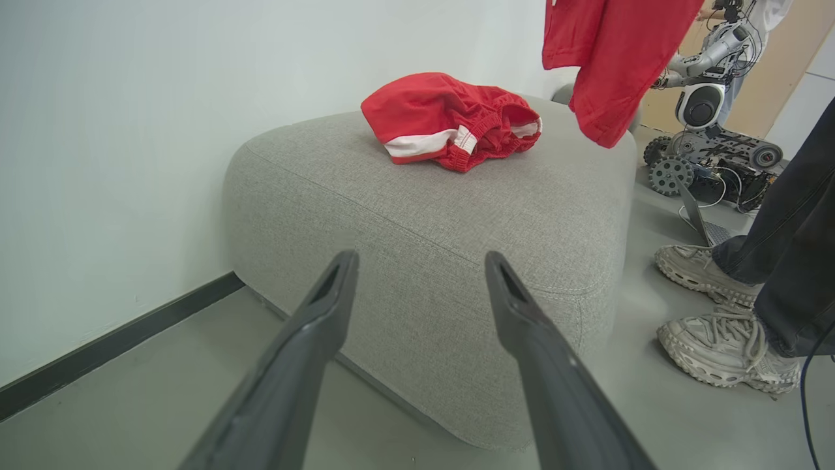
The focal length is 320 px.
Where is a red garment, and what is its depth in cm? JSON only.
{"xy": [445, 119], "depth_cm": 39.0}
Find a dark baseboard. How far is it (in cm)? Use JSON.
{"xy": [184, 309], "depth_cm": 55.7}
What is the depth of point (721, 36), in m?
1.046
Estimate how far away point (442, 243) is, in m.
0.324
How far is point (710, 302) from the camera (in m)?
0.803
